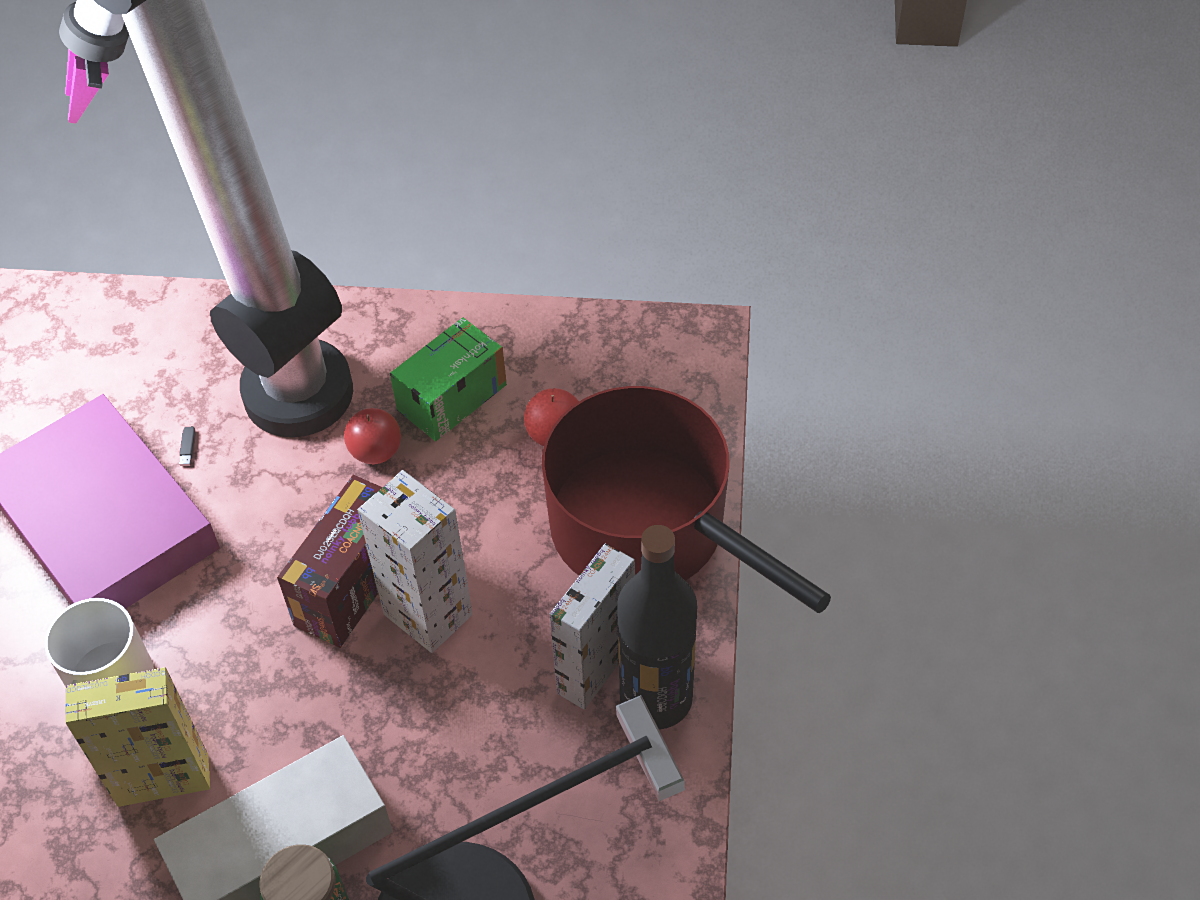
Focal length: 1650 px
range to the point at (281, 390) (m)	1.89
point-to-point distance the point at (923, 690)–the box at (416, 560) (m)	1.12
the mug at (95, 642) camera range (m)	1.75
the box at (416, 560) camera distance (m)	1.61
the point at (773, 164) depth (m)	3.14
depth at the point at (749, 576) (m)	2.60
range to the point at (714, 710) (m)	1.70
